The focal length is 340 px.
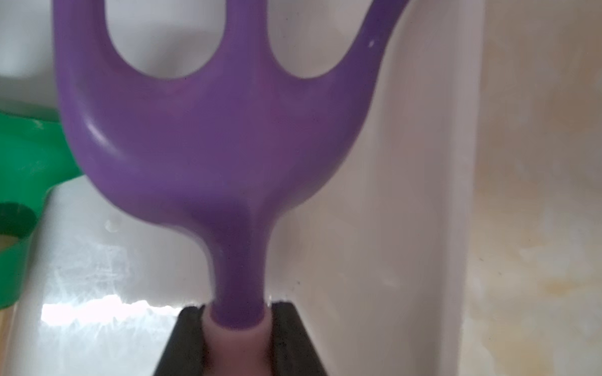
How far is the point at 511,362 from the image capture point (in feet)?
0.59

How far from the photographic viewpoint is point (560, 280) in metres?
0.18

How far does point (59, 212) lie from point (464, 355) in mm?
172

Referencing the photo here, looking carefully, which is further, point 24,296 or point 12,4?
point 24,296

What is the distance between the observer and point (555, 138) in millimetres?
165

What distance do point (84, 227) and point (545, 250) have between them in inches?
7.42

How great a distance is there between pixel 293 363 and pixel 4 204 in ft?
0.30

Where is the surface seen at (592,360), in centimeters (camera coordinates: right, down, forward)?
(12.7, 7.0, 19.3)

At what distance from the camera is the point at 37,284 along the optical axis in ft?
0.34

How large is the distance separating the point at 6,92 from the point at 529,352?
0.23 metres

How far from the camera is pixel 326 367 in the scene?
152 millimetres

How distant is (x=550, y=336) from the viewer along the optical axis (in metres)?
0.18

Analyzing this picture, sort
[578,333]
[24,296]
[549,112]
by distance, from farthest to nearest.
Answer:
[578,333], [549,112], [24,296]

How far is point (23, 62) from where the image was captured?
83mm

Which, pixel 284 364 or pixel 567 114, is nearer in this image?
pixel 284 364

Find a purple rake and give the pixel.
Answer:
(207, 135)

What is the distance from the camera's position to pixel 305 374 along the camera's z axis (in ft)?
0.24

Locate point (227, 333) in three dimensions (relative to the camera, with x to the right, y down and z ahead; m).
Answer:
(-0.017, 0.029, 0.077)
